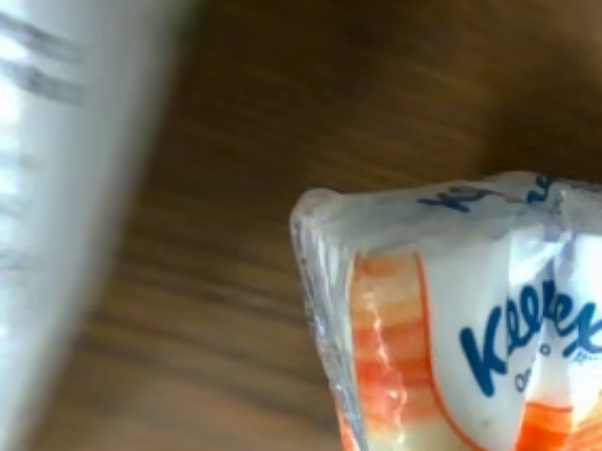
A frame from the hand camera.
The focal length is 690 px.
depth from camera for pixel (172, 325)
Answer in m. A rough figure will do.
0.12 m

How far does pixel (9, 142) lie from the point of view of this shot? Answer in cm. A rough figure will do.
7 cm

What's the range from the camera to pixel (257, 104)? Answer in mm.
104 mm

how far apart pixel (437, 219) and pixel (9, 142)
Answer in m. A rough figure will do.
0.04 m

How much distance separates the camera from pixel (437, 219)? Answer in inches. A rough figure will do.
3 in

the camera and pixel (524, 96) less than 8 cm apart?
no

